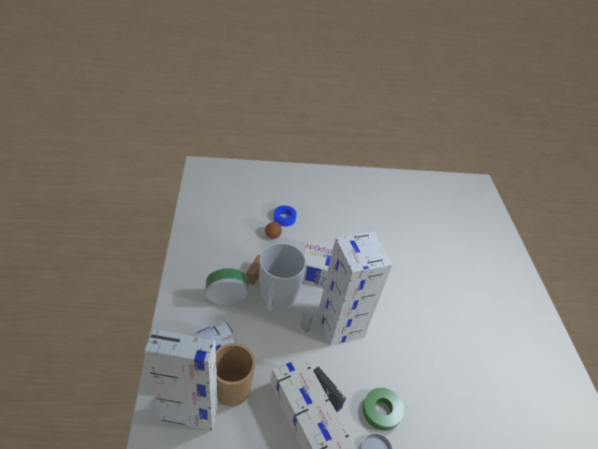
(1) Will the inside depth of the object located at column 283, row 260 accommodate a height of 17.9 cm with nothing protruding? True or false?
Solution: False
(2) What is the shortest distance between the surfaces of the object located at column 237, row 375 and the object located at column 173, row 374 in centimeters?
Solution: 0.9
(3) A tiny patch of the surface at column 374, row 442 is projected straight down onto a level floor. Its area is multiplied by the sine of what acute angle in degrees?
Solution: 90
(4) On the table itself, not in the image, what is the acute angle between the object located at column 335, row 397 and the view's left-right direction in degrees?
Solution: 51
